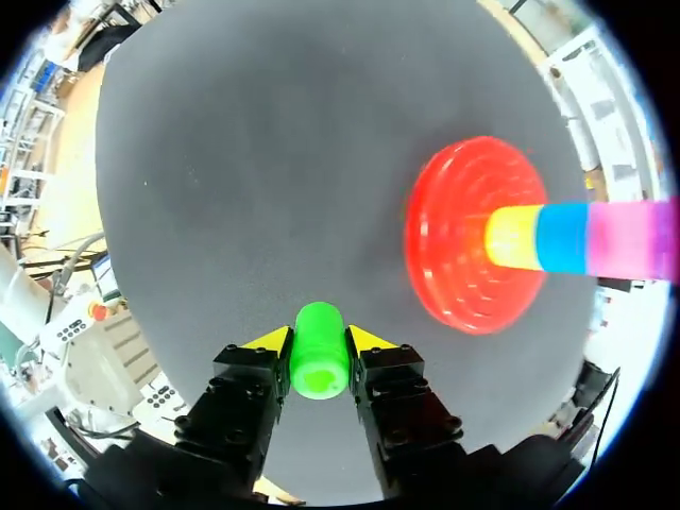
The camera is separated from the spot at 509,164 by 132 mm.
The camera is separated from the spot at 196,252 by 160 mm.
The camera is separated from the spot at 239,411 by 51 mm.
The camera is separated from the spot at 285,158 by 155 mm.
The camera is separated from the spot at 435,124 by 152 mm.
